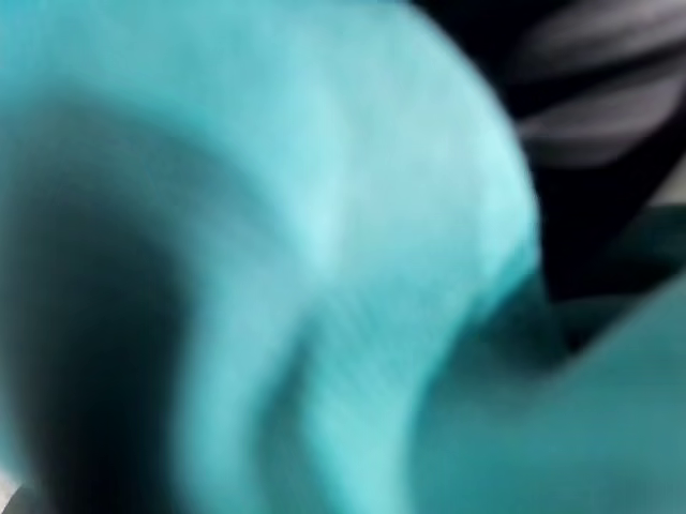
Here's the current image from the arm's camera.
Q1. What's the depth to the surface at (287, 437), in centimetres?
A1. About 6.7 cm

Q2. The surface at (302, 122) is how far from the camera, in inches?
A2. About 2.8 in

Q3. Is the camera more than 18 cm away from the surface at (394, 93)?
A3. No

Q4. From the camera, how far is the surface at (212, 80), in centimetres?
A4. About 6.7 cm

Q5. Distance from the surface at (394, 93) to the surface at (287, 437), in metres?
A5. About 0.077 m

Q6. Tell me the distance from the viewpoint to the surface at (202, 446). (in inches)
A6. About 2.4 in

